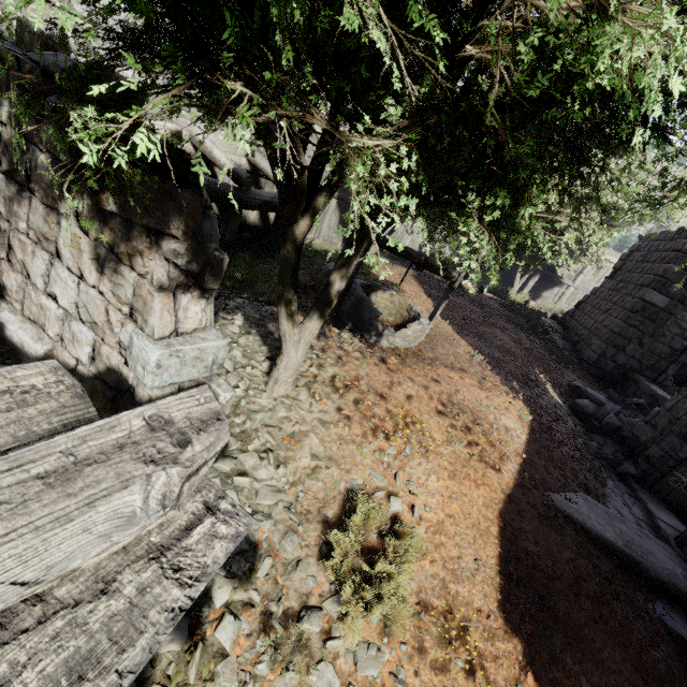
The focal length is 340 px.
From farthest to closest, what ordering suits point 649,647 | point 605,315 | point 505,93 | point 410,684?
point 605,315 → point 649,647 → point 410,684 → point 505,93

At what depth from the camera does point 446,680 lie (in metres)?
2.97

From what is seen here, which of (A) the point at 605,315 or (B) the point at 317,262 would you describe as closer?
(B) the point at 317,262

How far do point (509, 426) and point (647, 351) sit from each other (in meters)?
9.04

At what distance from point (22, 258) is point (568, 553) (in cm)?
709

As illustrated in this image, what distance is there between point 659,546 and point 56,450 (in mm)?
7600

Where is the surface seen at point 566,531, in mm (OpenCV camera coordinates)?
(2966, 2509, 4574)

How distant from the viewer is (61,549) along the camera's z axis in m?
1.11

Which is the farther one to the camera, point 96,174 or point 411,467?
point 411,467

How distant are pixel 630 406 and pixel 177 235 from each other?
11080mm

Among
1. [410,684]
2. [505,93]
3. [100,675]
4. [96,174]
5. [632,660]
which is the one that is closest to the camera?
[100,675]

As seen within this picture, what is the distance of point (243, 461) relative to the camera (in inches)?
144

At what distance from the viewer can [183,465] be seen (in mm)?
1451

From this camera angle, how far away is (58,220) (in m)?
2.97

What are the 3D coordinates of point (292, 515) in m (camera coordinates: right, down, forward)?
(-0.51, 1.72, 3.43)

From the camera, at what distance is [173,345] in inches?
115

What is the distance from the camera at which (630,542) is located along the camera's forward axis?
5.00m

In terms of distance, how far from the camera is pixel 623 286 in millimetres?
12852

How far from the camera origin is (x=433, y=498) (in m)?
4.32

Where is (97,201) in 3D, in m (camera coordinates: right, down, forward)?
(-1.79, -1.03, 2.50)

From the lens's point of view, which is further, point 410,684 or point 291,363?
point 291,363

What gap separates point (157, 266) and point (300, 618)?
311cm

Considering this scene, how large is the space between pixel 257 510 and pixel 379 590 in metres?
1.34
